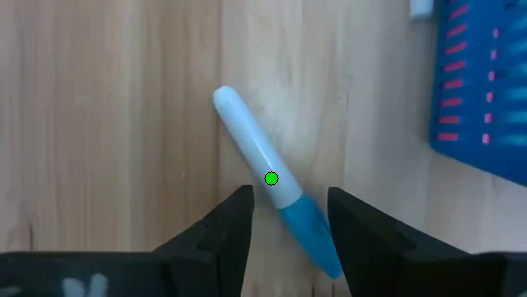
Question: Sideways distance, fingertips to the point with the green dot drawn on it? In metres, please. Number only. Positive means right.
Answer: -0.007

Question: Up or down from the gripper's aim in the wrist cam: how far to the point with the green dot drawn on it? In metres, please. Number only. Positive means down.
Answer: -0.009

